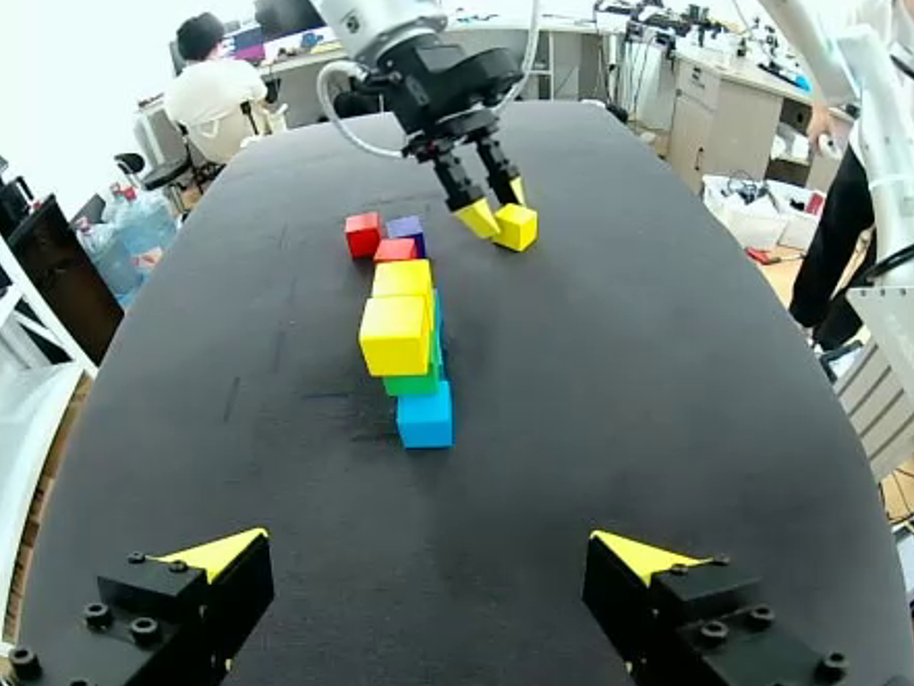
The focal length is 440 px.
Width-wise, the yellow cube at (394, 326) comes in at 0.034 m.
The actual distance between the purple cube at (409, 224) and the blue cube at (421, 415) is close to 0.204 m.
